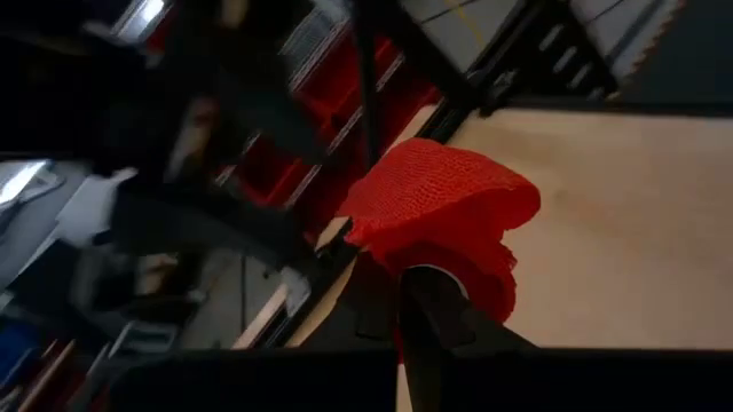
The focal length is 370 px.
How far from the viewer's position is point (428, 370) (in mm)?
74

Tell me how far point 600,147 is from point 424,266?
0.33 meters

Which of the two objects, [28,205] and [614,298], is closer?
[614,298]

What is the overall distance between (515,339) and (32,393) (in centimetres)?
423.6

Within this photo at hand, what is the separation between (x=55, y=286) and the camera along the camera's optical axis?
3438 mm

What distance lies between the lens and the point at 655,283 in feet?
0.80

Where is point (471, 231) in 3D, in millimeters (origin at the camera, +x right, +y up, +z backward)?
(27, -6, -96)

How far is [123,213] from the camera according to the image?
160 millimetres

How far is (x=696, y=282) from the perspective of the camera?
22.6 centimetres

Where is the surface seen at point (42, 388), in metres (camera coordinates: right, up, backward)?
(-2.642, -1.456, -2.975)

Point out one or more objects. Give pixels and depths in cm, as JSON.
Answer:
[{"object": "bandage", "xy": [441, 223], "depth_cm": 9.3}]

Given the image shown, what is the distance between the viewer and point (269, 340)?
23.82 inches

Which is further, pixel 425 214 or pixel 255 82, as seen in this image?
pixel 255 82

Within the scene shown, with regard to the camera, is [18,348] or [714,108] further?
[18,348]

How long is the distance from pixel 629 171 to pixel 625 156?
18 millimetres

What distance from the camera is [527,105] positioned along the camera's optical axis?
1.555 feet

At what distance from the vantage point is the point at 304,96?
197.6cm

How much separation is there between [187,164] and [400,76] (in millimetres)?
1850
